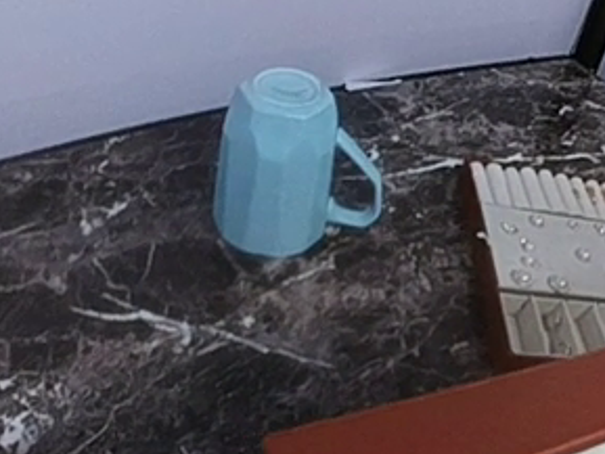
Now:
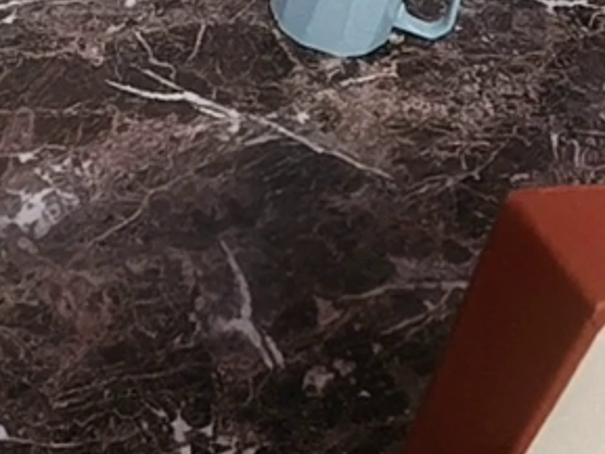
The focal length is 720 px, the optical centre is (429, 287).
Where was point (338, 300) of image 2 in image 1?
out of view
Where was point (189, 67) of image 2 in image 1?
[143, 287]
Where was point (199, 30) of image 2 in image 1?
[150, 250]
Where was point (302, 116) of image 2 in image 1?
[248, 320]
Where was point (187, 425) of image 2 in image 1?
out of view
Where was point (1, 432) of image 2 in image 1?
out of view
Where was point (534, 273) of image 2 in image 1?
out of view
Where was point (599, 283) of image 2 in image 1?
out of view
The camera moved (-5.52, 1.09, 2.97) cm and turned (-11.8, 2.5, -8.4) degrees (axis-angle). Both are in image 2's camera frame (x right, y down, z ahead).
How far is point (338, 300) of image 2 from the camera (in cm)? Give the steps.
In image 1: out of view, so can't triangulate
Estimated depth ~ 34.6 cm
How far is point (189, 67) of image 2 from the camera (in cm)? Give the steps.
In image 1: (143, 287)
Lens distortion: too large to triangulate
Estimated depth ~ 38.9 cm
